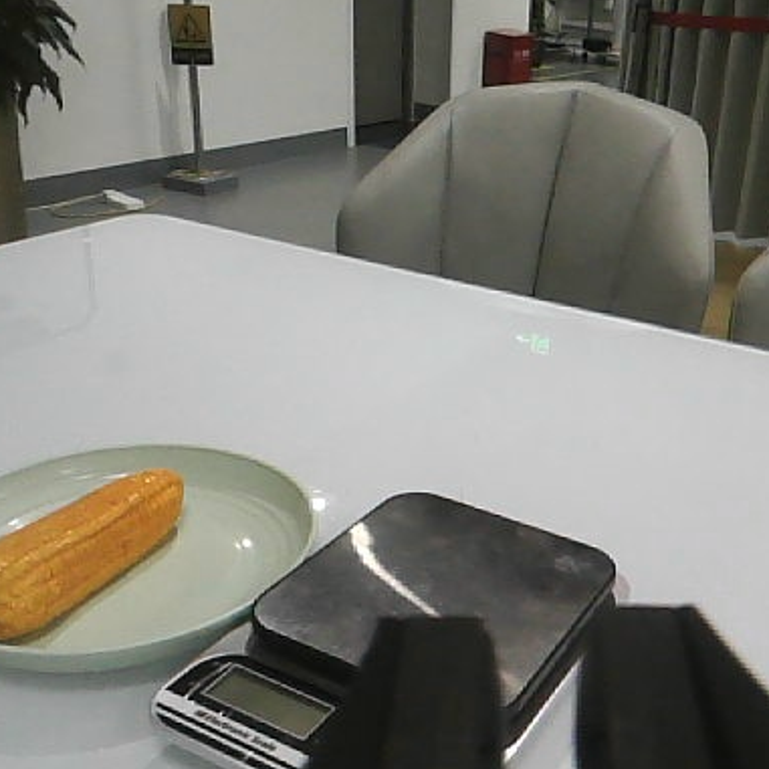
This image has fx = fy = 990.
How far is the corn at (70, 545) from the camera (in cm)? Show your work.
Physical size ≈ 4.4 cm
Edges: (54, 513), (94, 592)
Apparent size = √((94 - 54)² + (592 - 513)²) = 89 px
Distance = focal length · physical size / apparent size = 990 · 4.4 / 89 = 48.9 cm
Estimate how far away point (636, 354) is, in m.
0.876
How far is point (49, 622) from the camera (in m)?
0.478
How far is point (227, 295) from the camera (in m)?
0.943
